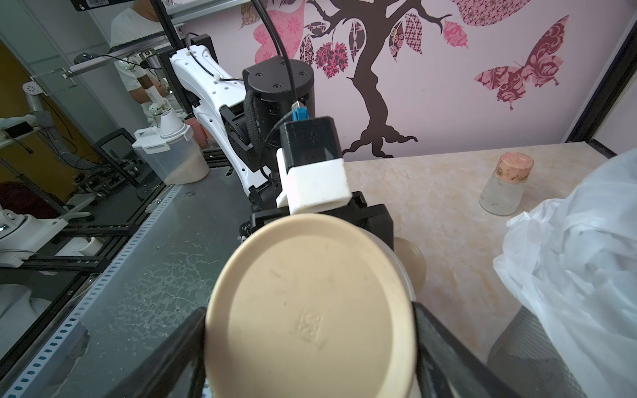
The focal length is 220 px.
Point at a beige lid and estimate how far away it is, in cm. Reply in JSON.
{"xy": [310, 326], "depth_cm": 8.4}
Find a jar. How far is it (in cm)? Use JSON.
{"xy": [501, 196], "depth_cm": 44.8}
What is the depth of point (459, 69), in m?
0.558
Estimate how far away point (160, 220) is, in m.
0.677
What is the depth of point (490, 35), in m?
0.506
